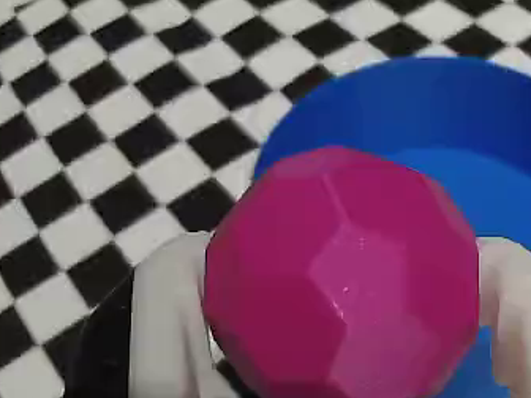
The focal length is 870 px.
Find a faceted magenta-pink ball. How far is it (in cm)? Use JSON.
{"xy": [342, 274], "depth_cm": 10.5}
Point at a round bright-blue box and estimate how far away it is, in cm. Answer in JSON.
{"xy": [508, 142], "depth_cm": 28.0}
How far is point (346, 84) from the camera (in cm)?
26.0
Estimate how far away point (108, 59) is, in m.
0.33
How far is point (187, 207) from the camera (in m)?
0.28
